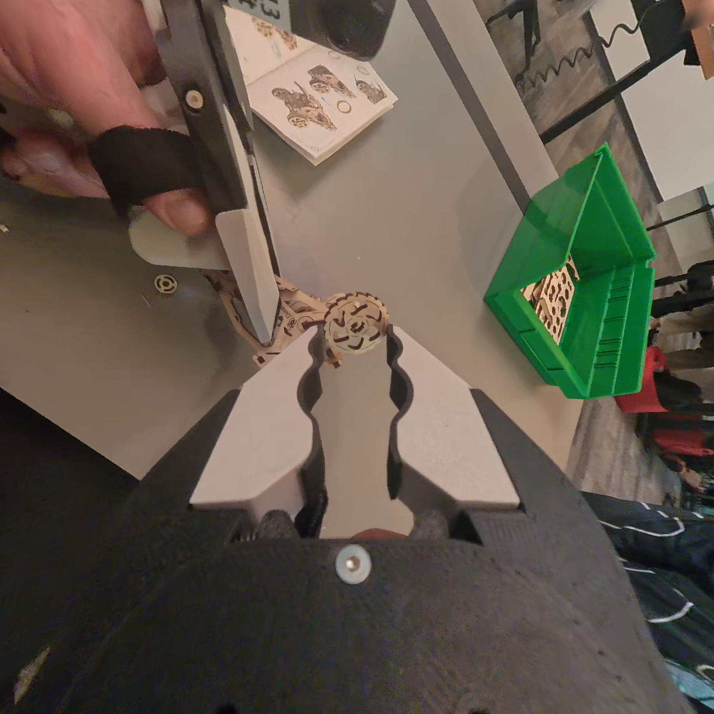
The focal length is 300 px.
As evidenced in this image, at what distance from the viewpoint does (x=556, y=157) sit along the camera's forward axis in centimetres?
219.7

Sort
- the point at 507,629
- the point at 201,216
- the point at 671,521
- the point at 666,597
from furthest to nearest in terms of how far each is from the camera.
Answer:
the point at 671,521, the point at 666,597, the point at 201,216, the point at 507,629

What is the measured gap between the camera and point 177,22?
0.104 metres

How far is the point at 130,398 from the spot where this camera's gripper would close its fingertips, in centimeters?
15.0

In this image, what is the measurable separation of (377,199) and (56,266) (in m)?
0.268

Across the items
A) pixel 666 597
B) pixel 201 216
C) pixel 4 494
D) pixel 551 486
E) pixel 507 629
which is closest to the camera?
pixel 507 629

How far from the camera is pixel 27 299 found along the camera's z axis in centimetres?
16.6

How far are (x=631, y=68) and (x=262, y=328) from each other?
15.951 feet

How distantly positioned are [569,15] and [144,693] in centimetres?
455.8

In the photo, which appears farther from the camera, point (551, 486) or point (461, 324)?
point (461, 324)

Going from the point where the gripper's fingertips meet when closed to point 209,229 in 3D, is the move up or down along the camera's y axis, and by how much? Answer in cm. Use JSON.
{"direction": "up", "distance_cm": 4.4}

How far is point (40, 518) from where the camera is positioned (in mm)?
162

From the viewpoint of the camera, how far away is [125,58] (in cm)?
12.1

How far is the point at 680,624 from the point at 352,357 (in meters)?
1.242

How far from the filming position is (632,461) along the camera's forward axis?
2.344m

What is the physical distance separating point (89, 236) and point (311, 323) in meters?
0.150

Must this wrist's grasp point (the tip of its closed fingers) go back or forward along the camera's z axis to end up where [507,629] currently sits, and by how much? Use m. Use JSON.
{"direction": "back", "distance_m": 0.110}

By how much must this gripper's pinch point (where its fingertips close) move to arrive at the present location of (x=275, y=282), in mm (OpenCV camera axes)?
(-43, -24, 5)

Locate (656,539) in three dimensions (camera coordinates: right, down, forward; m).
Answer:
(0.948, 0.578, 0.948)

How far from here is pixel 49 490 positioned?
6.45 inches

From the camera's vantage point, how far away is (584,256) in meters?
0.540

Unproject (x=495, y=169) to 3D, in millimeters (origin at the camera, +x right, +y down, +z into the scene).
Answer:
(209, -282, 451)

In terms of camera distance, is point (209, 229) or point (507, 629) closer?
point (507, 629)

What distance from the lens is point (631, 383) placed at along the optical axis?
384 millimetres

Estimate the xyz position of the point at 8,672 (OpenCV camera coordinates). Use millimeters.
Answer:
(-181, 164, 156)

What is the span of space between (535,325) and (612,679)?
1.242 ft

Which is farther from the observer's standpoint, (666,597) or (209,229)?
(666,597)
